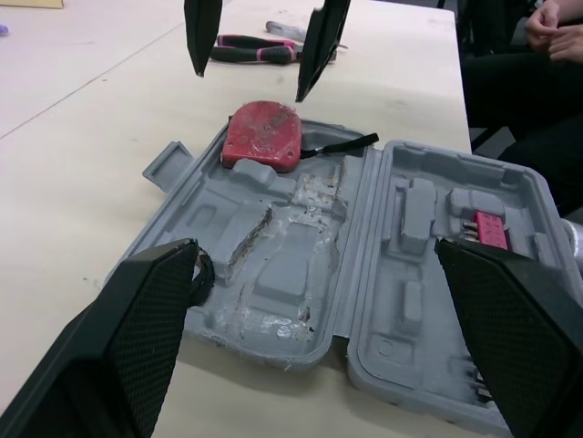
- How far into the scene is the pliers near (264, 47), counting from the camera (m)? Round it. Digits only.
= 0.45
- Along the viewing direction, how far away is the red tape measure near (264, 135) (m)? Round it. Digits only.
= 0.28
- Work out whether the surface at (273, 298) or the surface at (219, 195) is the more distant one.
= surface at (219, 195)
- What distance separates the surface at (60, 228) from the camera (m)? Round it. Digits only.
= 0.24
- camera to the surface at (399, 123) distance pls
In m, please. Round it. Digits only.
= 0.35
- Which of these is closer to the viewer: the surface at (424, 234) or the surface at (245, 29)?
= surface at (424, 234)
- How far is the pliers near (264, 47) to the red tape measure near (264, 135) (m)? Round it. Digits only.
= 0.23
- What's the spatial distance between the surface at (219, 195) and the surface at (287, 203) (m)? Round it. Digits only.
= 0.05
